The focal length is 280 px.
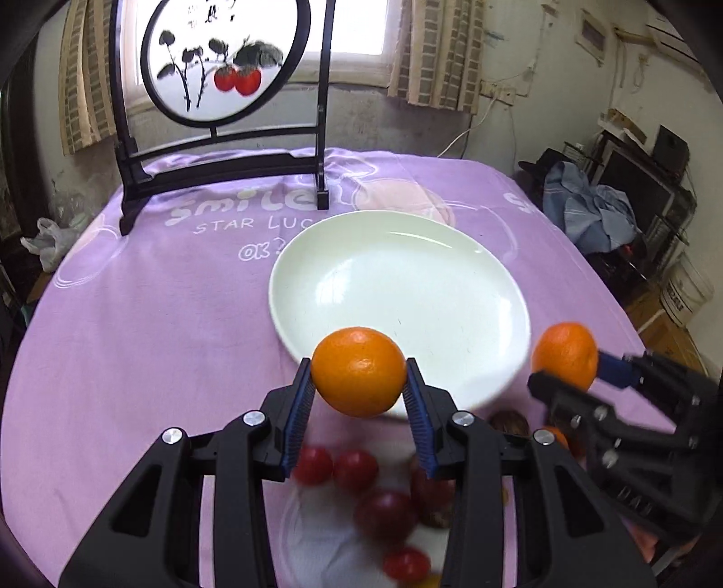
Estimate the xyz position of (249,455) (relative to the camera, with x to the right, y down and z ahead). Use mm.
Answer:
(-29, 42, 61)

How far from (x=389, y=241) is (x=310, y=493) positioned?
278 mm

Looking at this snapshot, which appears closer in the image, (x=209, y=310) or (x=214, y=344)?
(x=214, y=344)

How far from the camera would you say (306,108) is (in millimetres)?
830

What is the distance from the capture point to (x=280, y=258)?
25.9cm

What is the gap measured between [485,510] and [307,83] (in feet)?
3.592

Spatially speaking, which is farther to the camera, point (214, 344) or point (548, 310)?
point (548, 310)

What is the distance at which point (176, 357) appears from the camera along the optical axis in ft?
0.694

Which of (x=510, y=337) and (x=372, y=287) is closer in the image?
(x=510, y=337)

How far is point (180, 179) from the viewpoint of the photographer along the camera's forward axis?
1.212 ft

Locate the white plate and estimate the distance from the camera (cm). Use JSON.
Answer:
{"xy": [344, 253], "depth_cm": 31.0}

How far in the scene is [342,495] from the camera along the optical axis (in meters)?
0.159

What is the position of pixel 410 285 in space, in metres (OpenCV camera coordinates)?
(0.056, -0.013, 0.294)

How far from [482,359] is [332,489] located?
0.171 m

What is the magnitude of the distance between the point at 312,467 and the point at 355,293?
0.563ft

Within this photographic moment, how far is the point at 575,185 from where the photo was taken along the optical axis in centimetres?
81.8

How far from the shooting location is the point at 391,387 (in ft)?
0.336

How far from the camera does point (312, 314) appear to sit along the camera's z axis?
25.4cm
